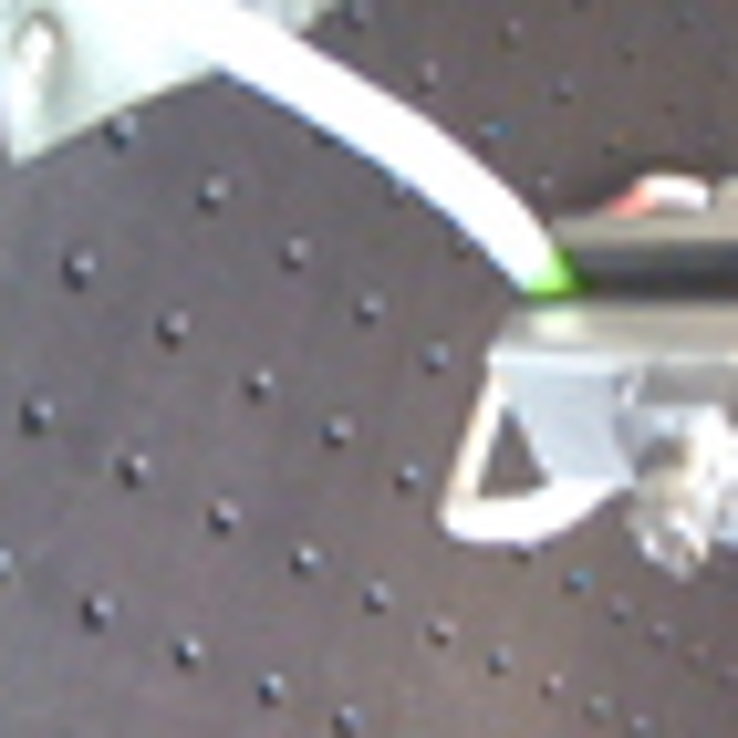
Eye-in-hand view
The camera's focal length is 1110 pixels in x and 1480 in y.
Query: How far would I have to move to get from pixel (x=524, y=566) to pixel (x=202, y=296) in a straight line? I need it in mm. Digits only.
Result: 125
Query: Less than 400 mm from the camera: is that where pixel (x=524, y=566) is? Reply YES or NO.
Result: YES
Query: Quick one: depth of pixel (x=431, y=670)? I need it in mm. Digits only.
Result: 300
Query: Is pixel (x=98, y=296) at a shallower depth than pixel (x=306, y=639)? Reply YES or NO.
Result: YES
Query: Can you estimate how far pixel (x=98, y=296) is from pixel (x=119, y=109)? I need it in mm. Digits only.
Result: 31
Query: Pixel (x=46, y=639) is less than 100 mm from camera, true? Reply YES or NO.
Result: NO
